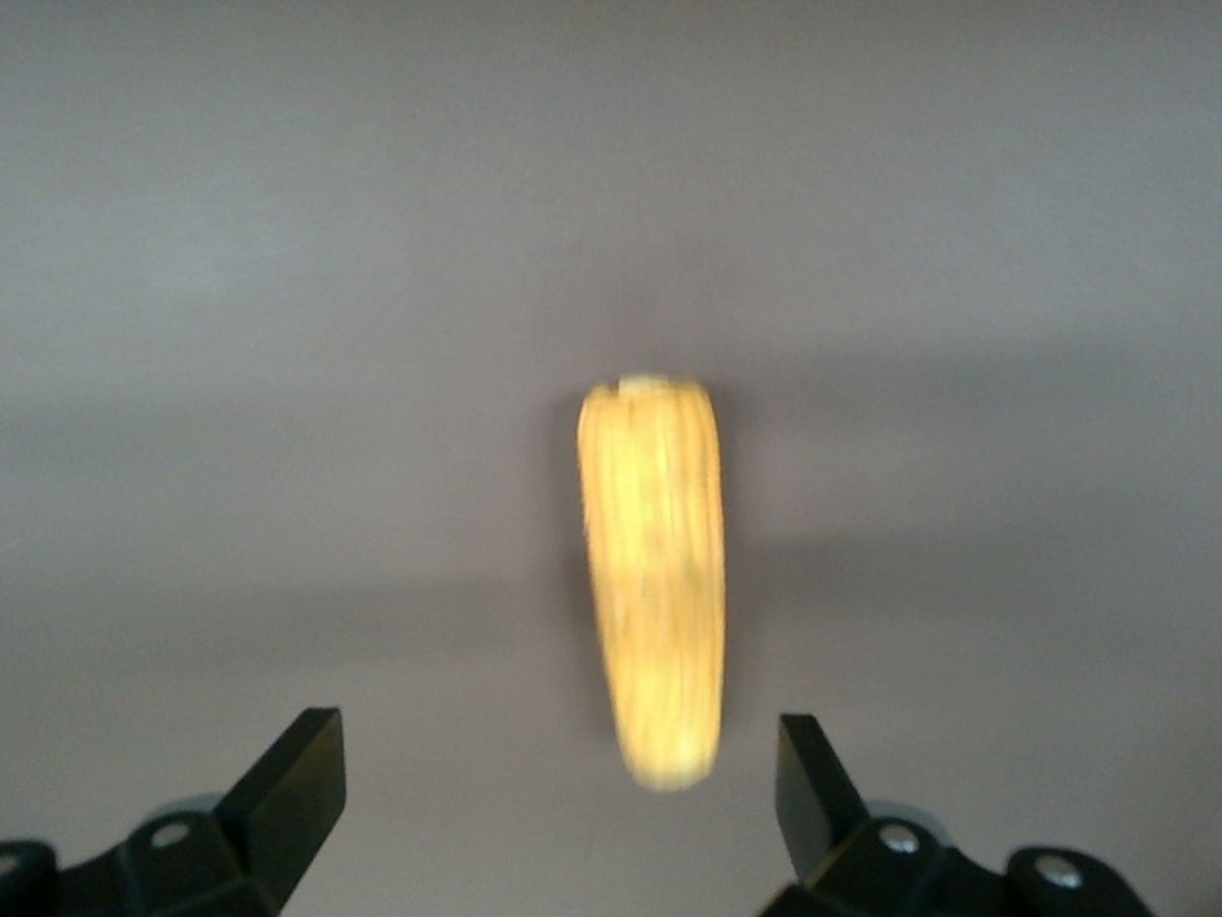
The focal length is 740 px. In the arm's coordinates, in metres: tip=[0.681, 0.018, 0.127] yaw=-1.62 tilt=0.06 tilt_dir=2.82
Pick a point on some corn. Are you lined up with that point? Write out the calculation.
Corn: at (653, 593)
Spot straight below the gripper: (588, 573)
Gap right in the image ≈ 0.024 m
Gap up in the image ≈ -0.004 m
Image right, in the arm's axes = (cos(yaw), sin(yaw)) = (cos(-1.62), sin(-1.62)) = (-0.049, -0.999)
Image up, in the arm's axes = (-sin(yaw), cos(yaw)) = (0.999, -0.049)
Move = gap right × image right + gap up × image up = 0.024 × (-0.049, -0.999) + (-0.004) × (0.999, -0.049) = (-0.005, -0.024) m
Target = tip + move = (0.681, 0.018) + (-0.005, -0.024) = (0.676, -0.006) m
Distance to move = √((-0.005)² + (-0.024)²) = 0.025 m
Lined up (within 0.02 m)? 0.025 ≥ 0.02, so no
